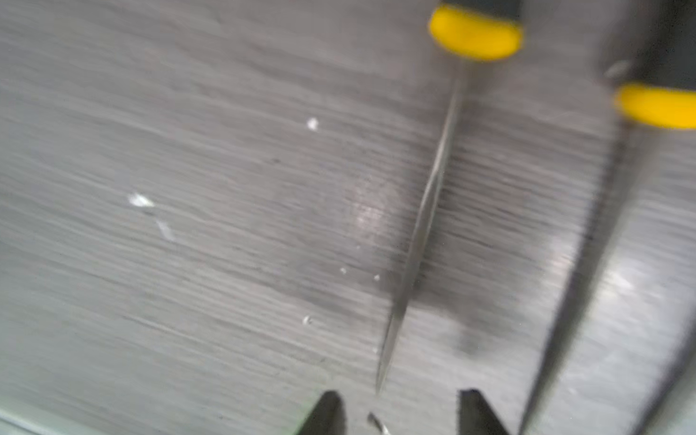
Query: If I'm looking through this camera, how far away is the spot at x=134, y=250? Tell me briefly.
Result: Maybe 12 centimetres.
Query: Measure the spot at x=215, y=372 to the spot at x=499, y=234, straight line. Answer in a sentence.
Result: My estimate is 13 centimetres.
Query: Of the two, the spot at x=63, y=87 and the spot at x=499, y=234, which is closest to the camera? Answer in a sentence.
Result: The closer one is the spot at x=499, y=234.
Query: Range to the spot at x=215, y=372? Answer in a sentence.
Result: That's 14 centimetres.
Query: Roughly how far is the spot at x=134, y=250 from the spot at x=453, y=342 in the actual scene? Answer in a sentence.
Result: I'd say 12 centimetres.
